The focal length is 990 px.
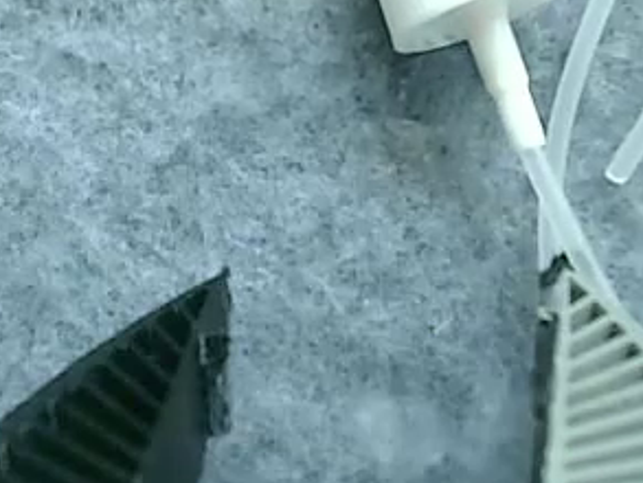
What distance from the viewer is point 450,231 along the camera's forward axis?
0.14 m

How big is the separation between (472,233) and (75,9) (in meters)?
0.06

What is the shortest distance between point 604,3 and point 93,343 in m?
0.08

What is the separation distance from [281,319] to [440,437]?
27mm

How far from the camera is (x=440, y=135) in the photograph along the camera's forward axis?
5.36 inches

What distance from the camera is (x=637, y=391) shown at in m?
0.11

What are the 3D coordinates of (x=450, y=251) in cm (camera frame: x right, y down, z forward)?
(1.8, 0.1, 13.7)

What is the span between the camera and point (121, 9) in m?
0.13

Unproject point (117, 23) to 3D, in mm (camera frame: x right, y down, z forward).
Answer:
(-28, -30, 134)

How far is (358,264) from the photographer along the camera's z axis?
0.448 ft

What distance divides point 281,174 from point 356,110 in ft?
0.04

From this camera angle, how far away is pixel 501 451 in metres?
0.14

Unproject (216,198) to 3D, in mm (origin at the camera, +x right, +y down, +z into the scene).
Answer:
(-14, -6, 136)

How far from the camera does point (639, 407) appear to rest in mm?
108

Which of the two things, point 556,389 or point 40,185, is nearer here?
point 556,389

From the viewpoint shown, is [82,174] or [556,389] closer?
[556,389]

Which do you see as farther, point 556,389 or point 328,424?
point 328,424

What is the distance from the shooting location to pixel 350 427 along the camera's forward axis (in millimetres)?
137

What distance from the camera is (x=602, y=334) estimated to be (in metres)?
0.12

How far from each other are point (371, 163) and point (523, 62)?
0.082ft
